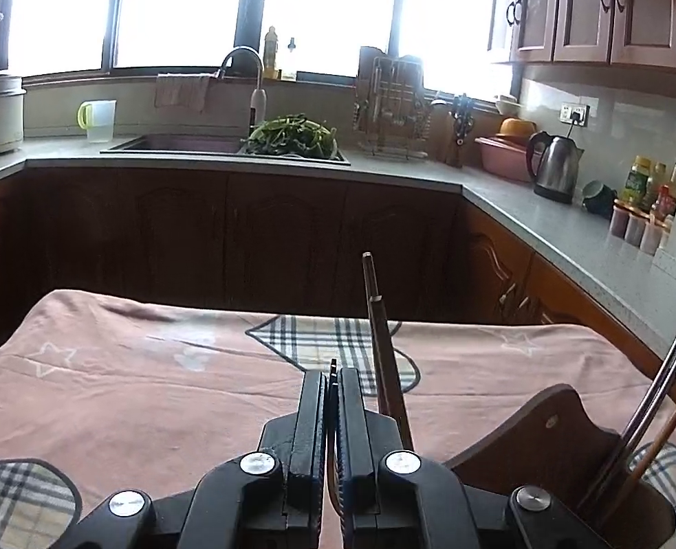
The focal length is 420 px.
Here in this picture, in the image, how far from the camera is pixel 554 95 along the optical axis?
1584mm

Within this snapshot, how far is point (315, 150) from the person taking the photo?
1386mm

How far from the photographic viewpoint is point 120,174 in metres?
1.150

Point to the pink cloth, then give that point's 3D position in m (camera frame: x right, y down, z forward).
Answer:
(126,387), at (-0.203, 0.110, 0.365)

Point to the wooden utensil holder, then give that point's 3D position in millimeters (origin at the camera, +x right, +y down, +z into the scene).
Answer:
(560, 442), at (98, 74, 158)

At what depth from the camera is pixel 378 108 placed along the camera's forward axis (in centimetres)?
151.3

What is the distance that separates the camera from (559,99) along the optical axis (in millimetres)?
1545

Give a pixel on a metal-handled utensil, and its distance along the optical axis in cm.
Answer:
[655,394], 17.4 cm

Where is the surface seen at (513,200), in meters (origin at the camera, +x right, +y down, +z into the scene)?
(0.516, -0.215, 1.162)

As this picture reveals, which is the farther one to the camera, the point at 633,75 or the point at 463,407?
the point at 633,75

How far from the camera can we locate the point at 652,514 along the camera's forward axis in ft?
0.468

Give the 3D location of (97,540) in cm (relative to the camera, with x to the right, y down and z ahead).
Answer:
(-4.0, 4.5, 5.2)

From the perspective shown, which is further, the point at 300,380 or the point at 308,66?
the point at 308,66

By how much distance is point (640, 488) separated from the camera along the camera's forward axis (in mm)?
157

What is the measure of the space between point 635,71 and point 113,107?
1780 mm

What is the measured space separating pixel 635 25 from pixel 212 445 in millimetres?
1271

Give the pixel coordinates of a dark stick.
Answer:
(384, 346)

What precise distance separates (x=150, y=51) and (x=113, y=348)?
1.794 meters

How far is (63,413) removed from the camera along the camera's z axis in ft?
1.021

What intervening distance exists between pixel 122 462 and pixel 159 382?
10.8 centimetres

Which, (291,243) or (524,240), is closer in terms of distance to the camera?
(524,240)
